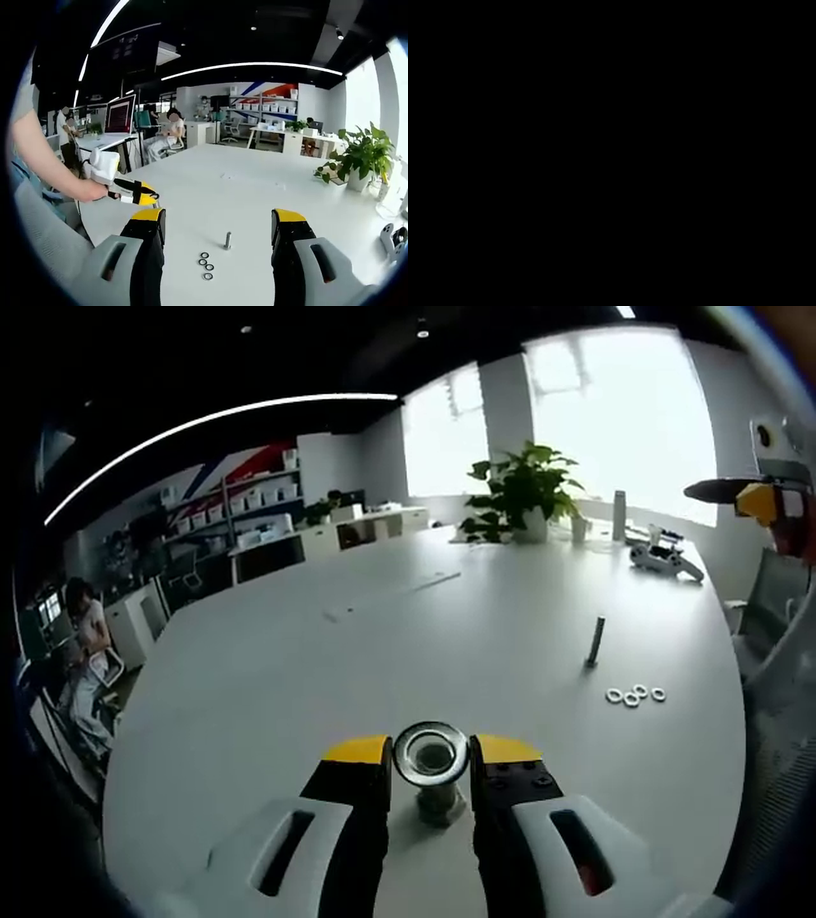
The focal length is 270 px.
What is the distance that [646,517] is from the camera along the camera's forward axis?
1.445 metres

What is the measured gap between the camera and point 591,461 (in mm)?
1670

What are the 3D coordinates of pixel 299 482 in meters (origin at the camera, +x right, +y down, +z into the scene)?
(-2.432, -2.594, 4.311)

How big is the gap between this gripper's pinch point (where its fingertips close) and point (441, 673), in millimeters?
160

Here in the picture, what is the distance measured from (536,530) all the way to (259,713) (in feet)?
2.864

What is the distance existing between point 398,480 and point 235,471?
10.719 feet

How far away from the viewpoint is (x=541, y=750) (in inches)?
6.98

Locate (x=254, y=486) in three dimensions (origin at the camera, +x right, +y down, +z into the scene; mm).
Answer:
(-3285, -2497, 3919)

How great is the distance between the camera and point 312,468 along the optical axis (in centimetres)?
436.2

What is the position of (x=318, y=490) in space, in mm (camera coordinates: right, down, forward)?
(-2128, -2469, 4573)

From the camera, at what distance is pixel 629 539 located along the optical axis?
31.03 inches

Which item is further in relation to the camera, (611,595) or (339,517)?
(339,517)

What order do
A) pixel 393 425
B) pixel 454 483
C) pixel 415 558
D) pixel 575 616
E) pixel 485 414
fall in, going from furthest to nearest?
pixel 393 425 > pixel 454 483 > pixel 485 414 > pixel 415 558 > pixel 575 616

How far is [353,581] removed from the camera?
2.011 ft

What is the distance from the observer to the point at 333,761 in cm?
8.5

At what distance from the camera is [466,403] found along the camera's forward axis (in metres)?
2.463

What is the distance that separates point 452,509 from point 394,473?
5.060ft

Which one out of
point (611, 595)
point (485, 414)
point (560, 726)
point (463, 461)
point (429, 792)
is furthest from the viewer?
point (463, 461)

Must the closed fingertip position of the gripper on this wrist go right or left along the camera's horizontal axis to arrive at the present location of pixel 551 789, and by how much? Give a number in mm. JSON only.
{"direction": "right", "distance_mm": 41}

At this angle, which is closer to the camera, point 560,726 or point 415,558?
point 560,726

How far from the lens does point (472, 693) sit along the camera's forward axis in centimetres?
25.0

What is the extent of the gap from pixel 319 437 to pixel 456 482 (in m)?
3.355

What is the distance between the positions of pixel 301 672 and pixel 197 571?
5.368m

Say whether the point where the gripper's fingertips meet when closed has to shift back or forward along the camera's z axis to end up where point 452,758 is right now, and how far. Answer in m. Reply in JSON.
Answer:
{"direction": "back", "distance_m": 0.020}

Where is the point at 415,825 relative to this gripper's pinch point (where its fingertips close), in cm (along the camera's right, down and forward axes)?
(-0.4, 8.3, 1.0)

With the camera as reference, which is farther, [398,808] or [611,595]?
[611,595]

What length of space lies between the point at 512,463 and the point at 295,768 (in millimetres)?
976
